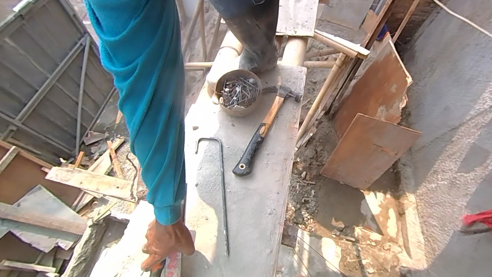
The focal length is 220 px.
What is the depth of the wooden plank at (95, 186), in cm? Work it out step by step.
Edge pixels: (46, 174), (133, 197)
True size ~ 29.4 cm
Size in the image = sqrt((133 - 46)**2 + (197 - 174)**2) = 90 px
Distance from the camera = focal length * true size / size in the image = 220 * 29.4 / 90 = 71.9 cm
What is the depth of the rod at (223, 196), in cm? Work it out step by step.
Edge pixels: (216, 137), (226, 256)
True size ~ 32.2 cm
Size in the image = sqrt((226 - 216)**2 + (256 - 137)**2) = 119 px
Distance from the camera = focal length * true size / size in the image = 220 * 32.2 / 119 = 59.5 cm
